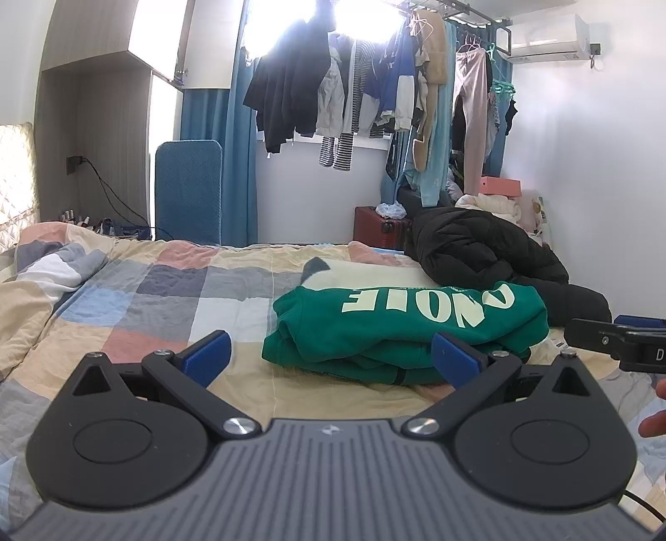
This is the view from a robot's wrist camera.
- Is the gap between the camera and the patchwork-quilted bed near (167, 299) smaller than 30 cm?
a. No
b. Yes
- a
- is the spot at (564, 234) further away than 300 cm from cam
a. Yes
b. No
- b
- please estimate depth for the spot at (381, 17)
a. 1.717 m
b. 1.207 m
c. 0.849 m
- a
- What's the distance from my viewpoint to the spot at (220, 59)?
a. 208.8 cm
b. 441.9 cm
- a
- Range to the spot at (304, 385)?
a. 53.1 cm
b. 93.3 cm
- a
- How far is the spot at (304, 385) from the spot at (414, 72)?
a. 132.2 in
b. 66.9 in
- b
